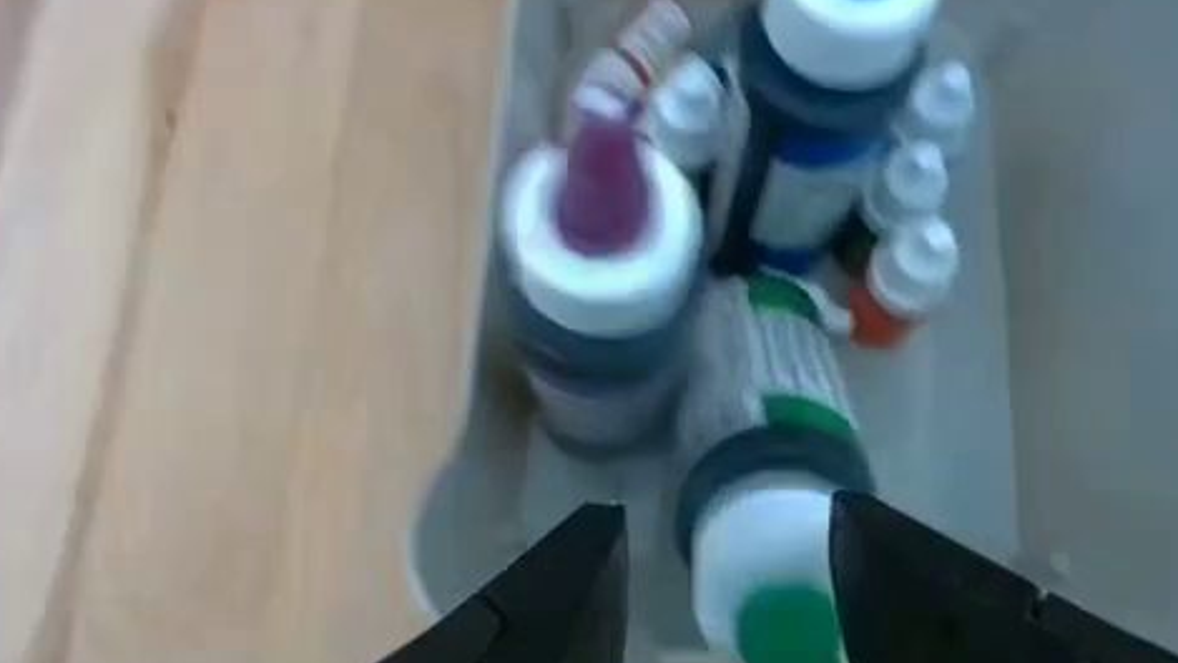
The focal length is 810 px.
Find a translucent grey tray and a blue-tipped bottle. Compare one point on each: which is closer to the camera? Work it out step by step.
Translucent grey tray: pixel (1151, 380), depth ≈ 16.2 cm
Blue-tipped bottle: pixel (847, 41), depth ≈ 13.0 cm
Comparison: 13.0 < 16.2
Closer: blue-tipped bottle
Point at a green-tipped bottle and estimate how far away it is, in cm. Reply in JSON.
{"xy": [772, 518], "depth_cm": 11.8}
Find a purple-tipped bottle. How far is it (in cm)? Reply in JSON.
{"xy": [601, 282], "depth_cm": 11.5}
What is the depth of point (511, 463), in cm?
19.0
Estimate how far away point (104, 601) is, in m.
0.192
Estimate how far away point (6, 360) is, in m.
0.207
